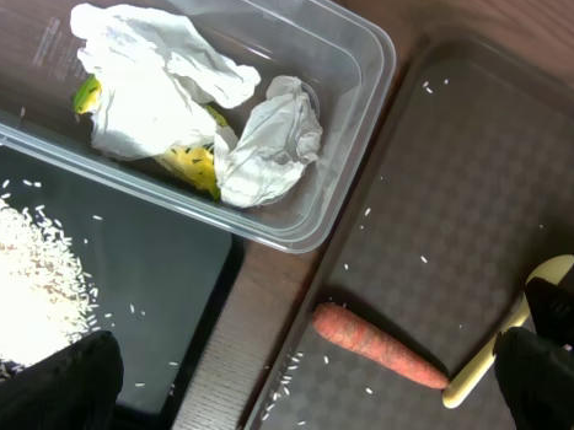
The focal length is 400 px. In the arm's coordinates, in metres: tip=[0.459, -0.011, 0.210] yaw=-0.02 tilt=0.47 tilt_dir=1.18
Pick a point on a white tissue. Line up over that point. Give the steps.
White tissue: pixel (259, 167)
Going straight down, the gripper lands at: (253, 246)
Offset right in the image ≈ 0.001 m
Offset up in the image ≈ 0.057 m
Image right, in the arm's axes = (cos(yaw), sin(yaw)) = (cos(-0.02), sin(-0.02)) = (1.000, -0.020)
Image up, in the arm's axes = (-sin(yaw), cos(yaw)) = (0.020, 1.000)
Move = offset right · image right + offset up · image up = 0.001 · (1.000, -0.020) + 0.057 · (0.020, 1.000) = (0.002, 0.057) m
Target = tip + move = (0.459, -0.011) + (0.002, 0.057) = (0.461, 0.046) m
Distance to move = √(0.002² + 0.057²) = 0.057 m
Lined up to begin with (within 0.02 m)? 0.057 ≥ 0.02, so no
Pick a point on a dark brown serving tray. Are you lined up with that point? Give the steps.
Dark brown serving tray: pixel (511, 179)
Going straight down, the gripper lands at: (253, 246)
Offset right in the image ≈ 0.215 m
Offset up in the image ≈ 0.055 m
Image right, in the arm's axes = (cos(yaw), sin(yaw)) = (cos(-0.02), sin(-0.02)) = (1.000, -0.020)
Image up, in the arm's axes = (-sin(yaw), cos(yaw)) = (0.020, 1.000)
Move = offset right · image right + offset up · image up = 0.215 · (1.000, -0.020) + 0.055 · (0.020, 1.000) = (0.216, 0.051) m
Target = tip + move = (0.459, -0.011) + (0.216, 0.051) = (0.675, 0.040) m
Distance to move = √(0.216² + 0.051²) = 0.222 m
Lined up (within 0.02 m)? 0.222 ≥ 0.02, so no
